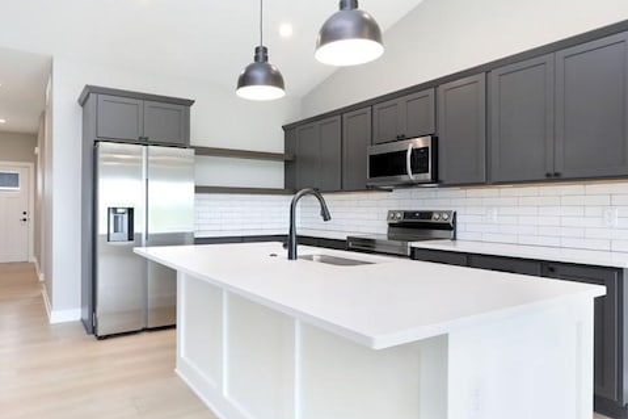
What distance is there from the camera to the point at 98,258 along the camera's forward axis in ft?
12.1

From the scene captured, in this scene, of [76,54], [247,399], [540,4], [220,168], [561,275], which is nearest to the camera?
[247,399]

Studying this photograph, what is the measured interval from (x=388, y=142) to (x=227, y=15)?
1950mm

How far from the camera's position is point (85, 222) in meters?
4.00

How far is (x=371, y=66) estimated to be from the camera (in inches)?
189

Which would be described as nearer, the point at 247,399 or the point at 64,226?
the point at 247,399

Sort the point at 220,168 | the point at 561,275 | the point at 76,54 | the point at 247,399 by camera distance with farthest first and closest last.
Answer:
1. the point at 220,168
2. the point at 76,54
3. the point at 561,275
4. the point at 247,399

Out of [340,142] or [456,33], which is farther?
[340,142]

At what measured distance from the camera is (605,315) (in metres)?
2.60

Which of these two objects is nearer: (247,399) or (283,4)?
(247,399)

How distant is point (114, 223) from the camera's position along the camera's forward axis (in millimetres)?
3799

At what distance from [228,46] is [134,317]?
9.47 feet

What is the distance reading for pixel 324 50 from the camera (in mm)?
1991

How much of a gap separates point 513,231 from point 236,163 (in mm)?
3116

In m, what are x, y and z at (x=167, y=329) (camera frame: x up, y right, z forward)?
(-1.17, -1.45, 4.08)

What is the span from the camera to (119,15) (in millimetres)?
3664

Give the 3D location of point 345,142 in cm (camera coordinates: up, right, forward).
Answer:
(74, 33, 476)

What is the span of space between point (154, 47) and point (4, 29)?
4.27 ft

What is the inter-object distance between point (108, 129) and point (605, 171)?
12.7 feet

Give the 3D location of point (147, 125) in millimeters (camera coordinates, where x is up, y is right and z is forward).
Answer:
(821, -1634, 4035)

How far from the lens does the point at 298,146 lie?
17.9ft

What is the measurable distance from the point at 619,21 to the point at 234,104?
3728 mm

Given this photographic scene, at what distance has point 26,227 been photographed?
8306mm
